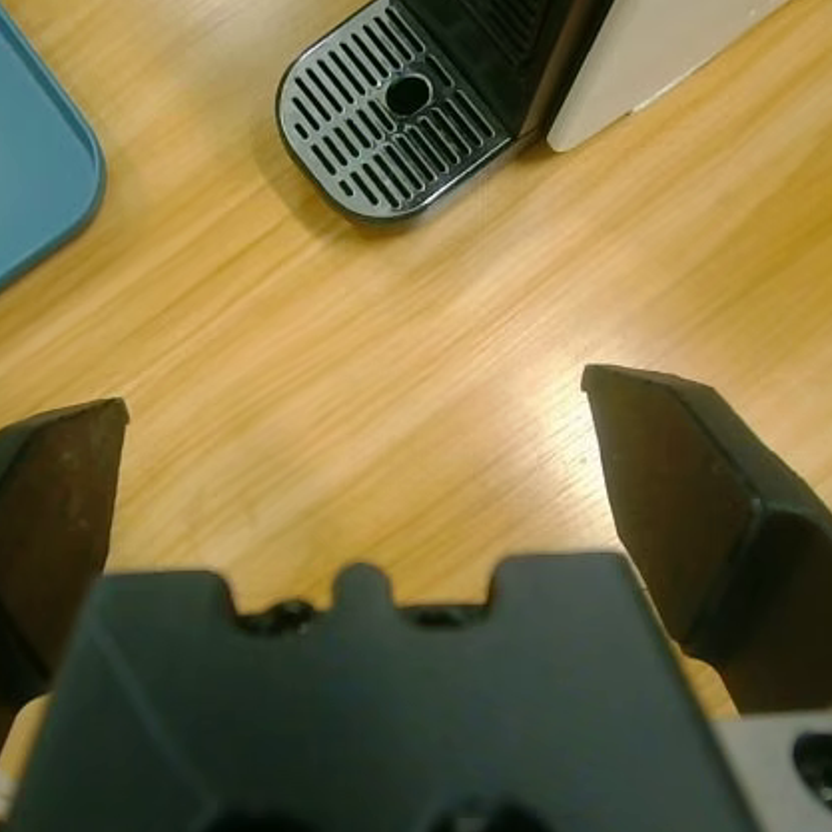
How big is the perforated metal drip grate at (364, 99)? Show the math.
Real span ≈ 8.0 cm
Edge pixels: (319, 44), (440, 192)
Apparent span = √((440 - 319)² + (192 - 44)²) = 191 px
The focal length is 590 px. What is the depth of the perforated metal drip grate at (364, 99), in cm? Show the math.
Distance = focal length × real span / apparent span = 590 × 8.0 / 191 = 24.7 cm
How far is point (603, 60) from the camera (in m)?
0.200
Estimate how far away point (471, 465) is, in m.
0.258
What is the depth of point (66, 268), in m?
0.268
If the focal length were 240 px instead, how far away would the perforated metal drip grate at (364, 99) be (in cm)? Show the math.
Distance = focal length × real span / apparent span = 240 × 8.0 / 191 = 10.1 cm
